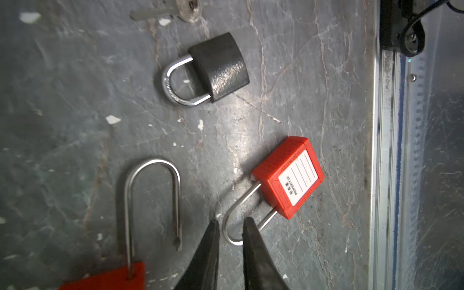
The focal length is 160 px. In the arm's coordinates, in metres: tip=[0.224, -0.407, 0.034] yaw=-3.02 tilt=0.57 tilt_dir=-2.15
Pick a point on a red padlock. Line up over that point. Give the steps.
Red padlock: at (289, 176)
Going straight down, the gripper lands at: (217, 212)
Error right in the picture ≈ 0.047 m
Error up in the picture ≈ 0.024 m
Picture right, in the arm's axes = (cos(yaw), sin(yaw)) = (cos(-3.02), sin(-3.02)) = (-0.993, -0.121)
Picture up, in the arm's axes = (-sin(yaw), cos(yaw)) = (0.121, -0.993)
Move = error right · picture right + error up · picture up = 0.047 · (-0.993, -0.121) + 0.024 · (0.121, -0.993) = (-0.044, -0.030) m
Target = tip + move = (0.224, -0.407) + (-0.044, -0.030) = (0.180, -0.437) m
Distance to move = √((-0.044)² + (-0.030)²) = 0.053 m
Lined up before moving (within 0.02 m)? 0.053 ≥ 0.02, so no
